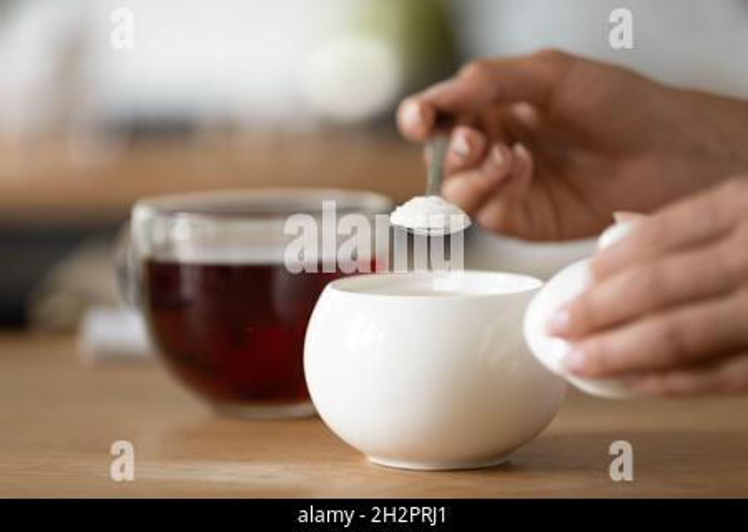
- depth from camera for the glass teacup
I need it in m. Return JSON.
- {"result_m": 0.81}
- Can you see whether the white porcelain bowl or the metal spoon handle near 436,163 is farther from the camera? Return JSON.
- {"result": "metal spoon handle"}
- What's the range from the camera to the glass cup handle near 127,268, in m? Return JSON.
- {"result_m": 0.90}
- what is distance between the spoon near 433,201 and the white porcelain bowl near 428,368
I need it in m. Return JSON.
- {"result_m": 0.07}
